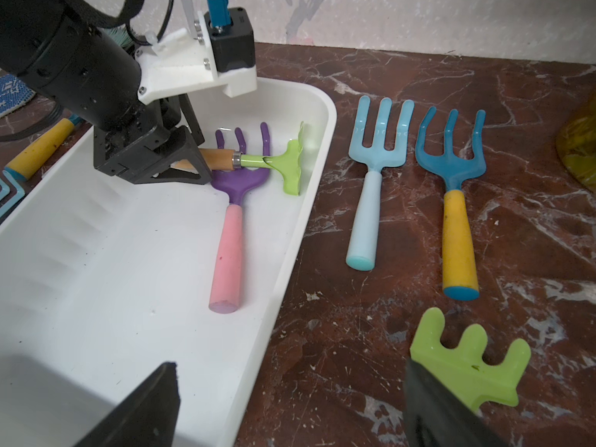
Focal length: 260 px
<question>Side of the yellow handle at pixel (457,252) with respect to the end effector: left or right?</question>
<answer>right</answer>
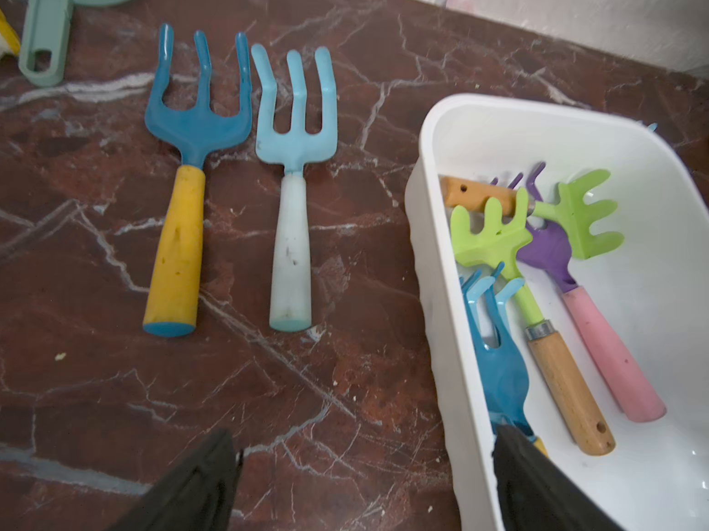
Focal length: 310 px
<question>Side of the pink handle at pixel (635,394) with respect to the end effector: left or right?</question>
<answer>right</answer>
